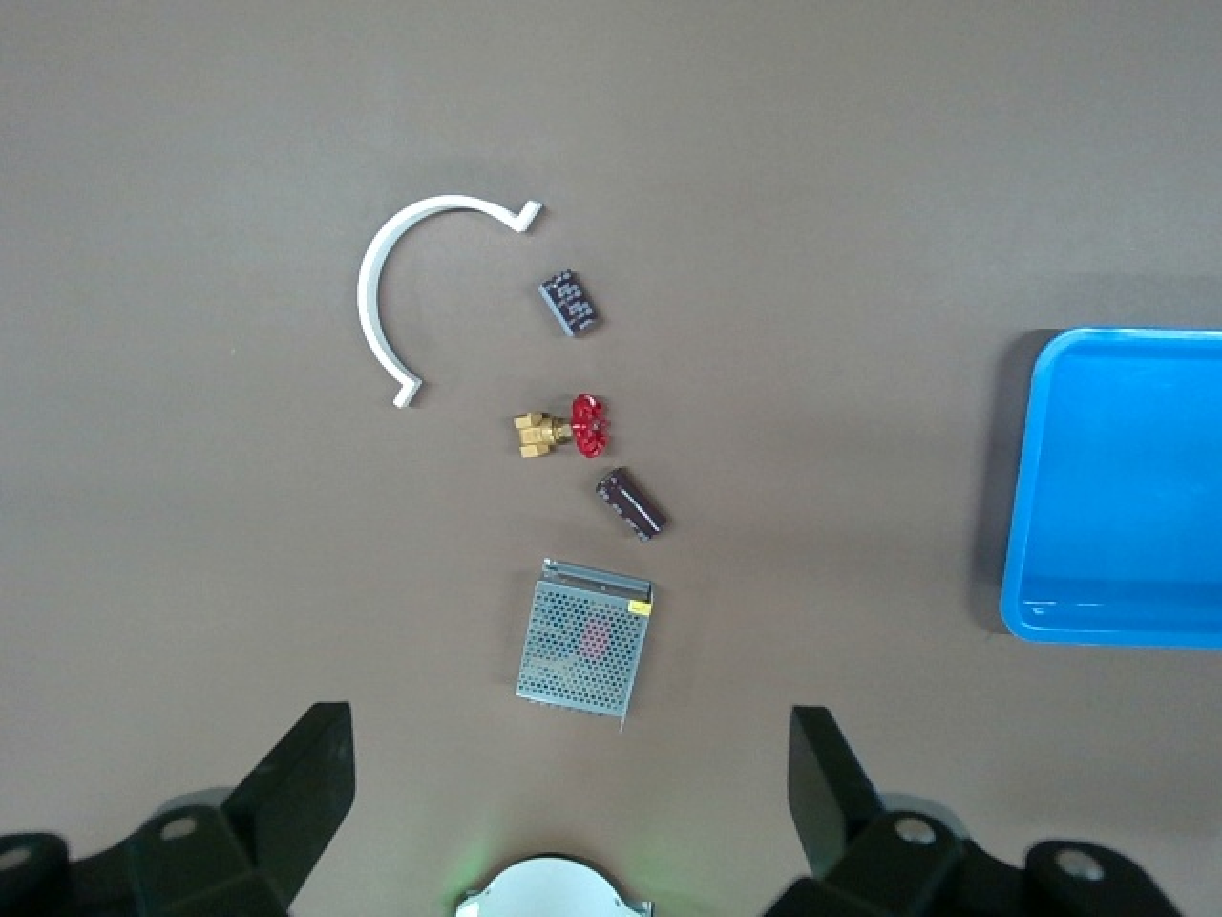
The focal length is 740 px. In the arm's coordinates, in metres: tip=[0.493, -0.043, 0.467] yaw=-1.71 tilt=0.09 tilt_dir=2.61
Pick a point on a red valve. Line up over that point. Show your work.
Red valve: pixel (587, 421)
Spot straight below the gripper: (623, 445)
Gap right in the image ≈ -0.027 m
Gap up in the image ≈ 0.027 m
Image right, in the arm's axes = (cos(yaw), sin(yaw)) = (cos(-1.71), sin(-1.71)) = (-0.139, -0.990)
Image up, in the arm's axes = (-sin(yaw), cos(yaw)) = (0.990, -0.139)
Move = gap right × image right + gap up × image up = -0.027 × (-0.139, -0.990) + 0.027 × (0.990, -0.139) = (0.030, 0.023) m
Goal = tip + move = (0.493, -0.043) + (0.030, 0.023) = (0.523, -0.020) m
Length of the move = √(0.030² + 0.023²) = 0.038 m
Lined up to begin with (within 0.02 m)? 0.038 ≥ 0.02, so no
